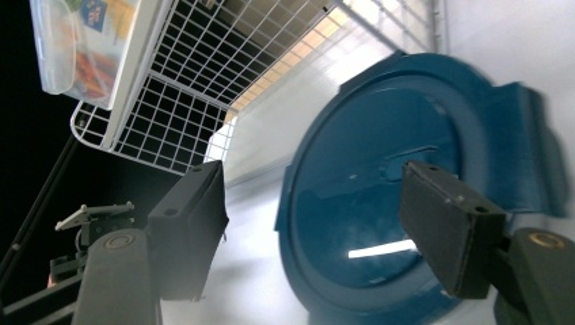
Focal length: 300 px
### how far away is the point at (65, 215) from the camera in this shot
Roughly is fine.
Its depth is about 117 centimetres.

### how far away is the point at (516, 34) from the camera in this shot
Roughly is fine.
Its depth is about 18 centimetres.

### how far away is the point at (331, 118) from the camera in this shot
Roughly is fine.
Its depth is about 20 centimetres.

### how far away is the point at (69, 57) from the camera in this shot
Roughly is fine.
Its depth is about 26 centimetres.

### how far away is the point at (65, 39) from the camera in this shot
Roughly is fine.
Its depth is about 24 centimetres.

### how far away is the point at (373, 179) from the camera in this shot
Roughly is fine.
Its depth is about 15 centimetres.

